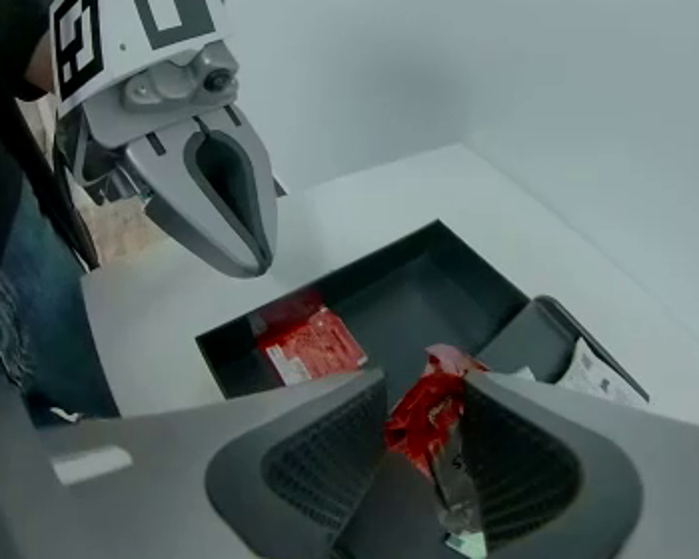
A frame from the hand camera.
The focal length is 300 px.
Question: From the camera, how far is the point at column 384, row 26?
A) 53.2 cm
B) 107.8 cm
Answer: A)

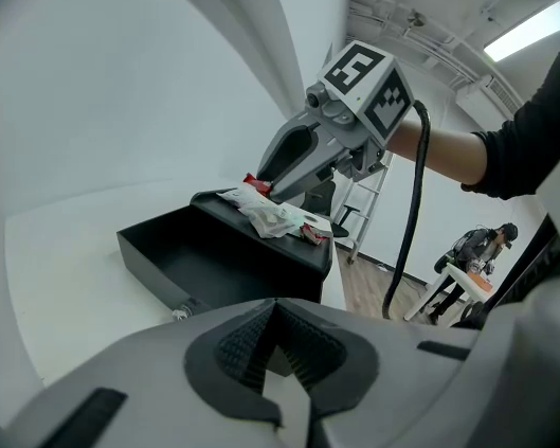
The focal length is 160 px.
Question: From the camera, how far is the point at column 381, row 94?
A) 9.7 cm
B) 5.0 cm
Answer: A)

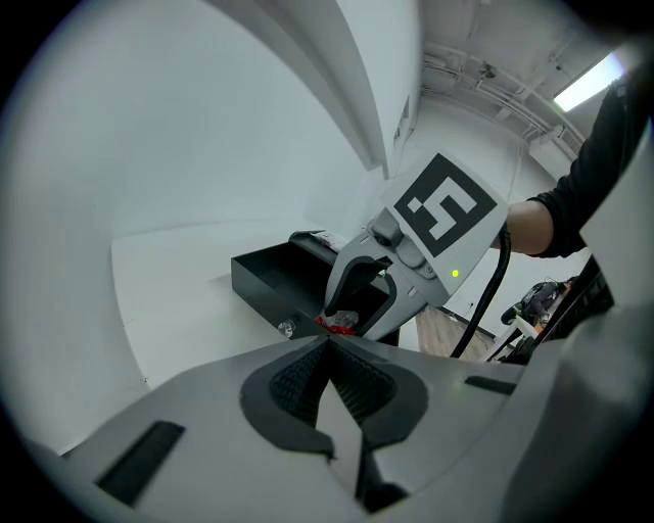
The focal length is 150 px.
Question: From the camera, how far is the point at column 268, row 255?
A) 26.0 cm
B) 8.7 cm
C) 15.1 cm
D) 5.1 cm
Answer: A)

